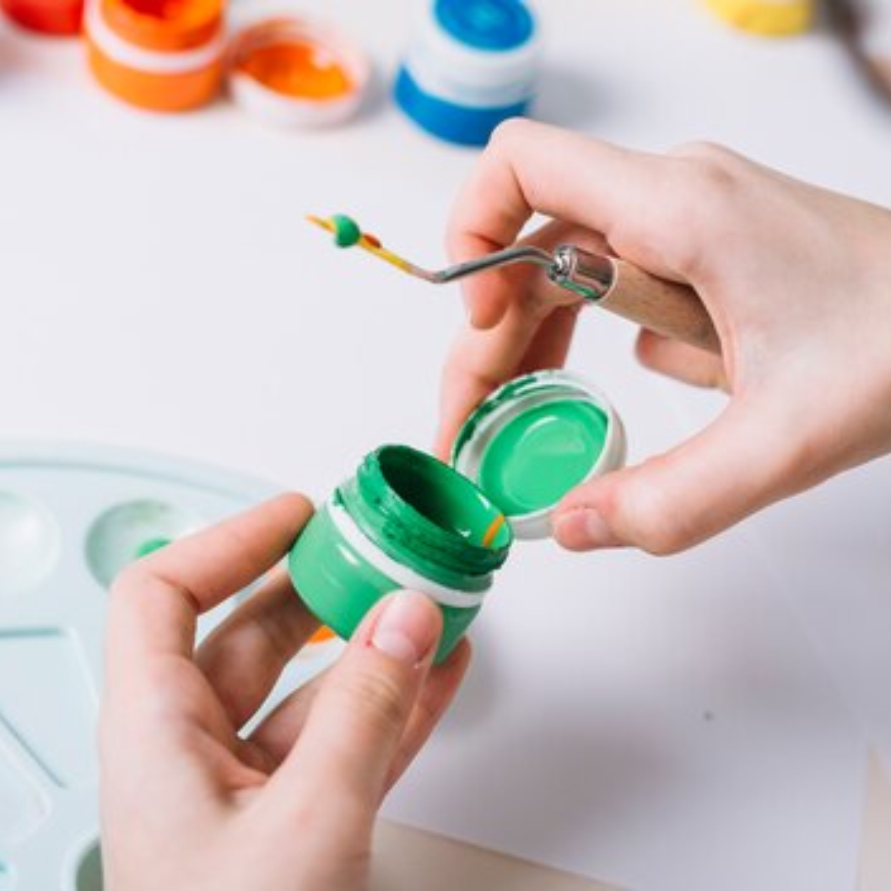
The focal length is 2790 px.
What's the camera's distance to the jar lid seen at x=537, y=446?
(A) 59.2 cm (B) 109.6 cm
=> (A)
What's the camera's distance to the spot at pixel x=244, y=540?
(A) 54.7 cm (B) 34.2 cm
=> (A)
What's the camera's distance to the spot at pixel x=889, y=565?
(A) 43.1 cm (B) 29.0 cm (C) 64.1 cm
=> (C)
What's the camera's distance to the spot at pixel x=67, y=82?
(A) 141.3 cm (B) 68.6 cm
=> (B)
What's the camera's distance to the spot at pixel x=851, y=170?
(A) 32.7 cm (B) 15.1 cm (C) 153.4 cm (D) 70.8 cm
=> (D)
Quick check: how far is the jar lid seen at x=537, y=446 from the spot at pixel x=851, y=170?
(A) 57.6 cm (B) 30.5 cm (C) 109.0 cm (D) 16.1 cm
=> (D)
